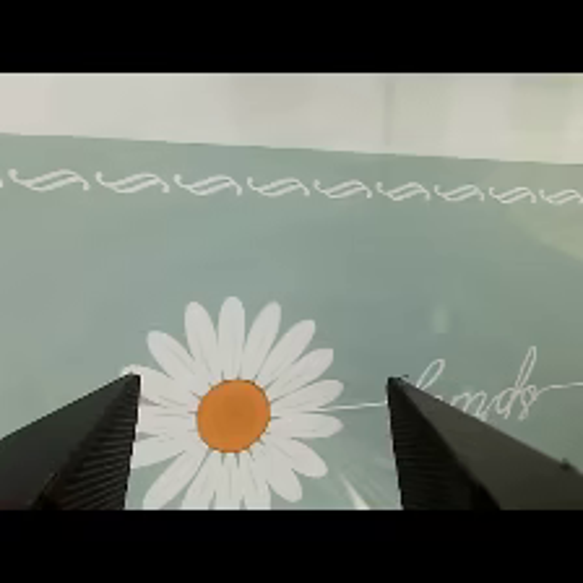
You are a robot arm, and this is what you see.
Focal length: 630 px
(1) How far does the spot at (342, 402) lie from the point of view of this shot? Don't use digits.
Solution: Three hundred thirty millimetres
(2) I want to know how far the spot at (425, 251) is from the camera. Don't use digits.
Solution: Three hundred thirty-seven millimetres
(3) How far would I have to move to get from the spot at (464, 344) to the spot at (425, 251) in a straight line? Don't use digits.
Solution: Sixty millimetres
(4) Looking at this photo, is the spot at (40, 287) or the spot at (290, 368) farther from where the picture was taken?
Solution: The spot at (290, 368)
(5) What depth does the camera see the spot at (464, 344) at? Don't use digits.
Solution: Three hundred fifty-three millimetres
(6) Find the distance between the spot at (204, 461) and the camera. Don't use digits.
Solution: Three hundred seven millimetres
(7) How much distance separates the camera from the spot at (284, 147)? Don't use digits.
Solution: Three hundred three millimetres
